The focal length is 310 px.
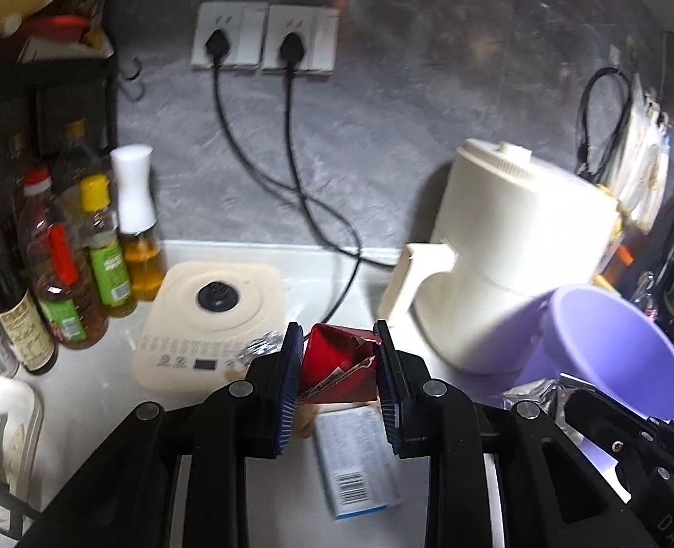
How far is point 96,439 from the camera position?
208mm

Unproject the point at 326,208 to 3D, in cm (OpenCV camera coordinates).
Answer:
(-1.5, -9.4, 44.3)

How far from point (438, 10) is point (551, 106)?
260 mm

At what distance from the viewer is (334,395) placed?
0.108 meters

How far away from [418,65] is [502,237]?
25.3 centimetres

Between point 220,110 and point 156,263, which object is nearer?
point 220,110

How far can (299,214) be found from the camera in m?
0.440

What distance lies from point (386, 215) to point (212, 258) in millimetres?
271

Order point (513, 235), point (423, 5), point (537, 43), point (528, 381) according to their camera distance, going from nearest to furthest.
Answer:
point (528, 381) < point (513, 235) < point (423, 5) < point (537, 43)

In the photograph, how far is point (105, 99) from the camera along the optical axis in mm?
270

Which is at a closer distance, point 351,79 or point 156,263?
point 351,79

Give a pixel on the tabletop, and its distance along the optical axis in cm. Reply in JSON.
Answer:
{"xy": [96, 384], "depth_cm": 25.7}

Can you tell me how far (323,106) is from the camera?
35.7cm

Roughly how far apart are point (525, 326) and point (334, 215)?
299mm

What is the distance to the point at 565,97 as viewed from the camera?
0.376m

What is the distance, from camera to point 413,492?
23.3 cm

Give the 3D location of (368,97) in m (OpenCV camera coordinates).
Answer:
(0.042, -0.228, 0.358)

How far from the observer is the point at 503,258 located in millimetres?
281
